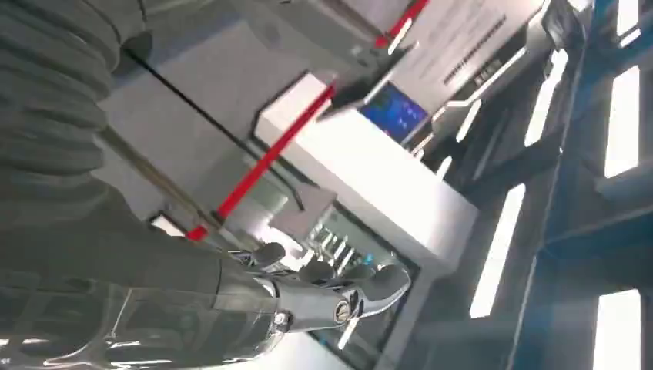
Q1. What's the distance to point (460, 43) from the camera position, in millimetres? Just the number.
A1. 6662

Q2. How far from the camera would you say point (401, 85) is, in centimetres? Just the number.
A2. 788.3

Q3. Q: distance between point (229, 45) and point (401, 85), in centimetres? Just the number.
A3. 640.8

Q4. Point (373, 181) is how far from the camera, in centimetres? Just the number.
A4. 366.0

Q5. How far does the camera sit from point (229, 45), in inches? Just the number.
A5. 84.0

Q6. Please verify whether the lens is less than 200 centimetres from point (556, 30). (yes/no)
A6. No.

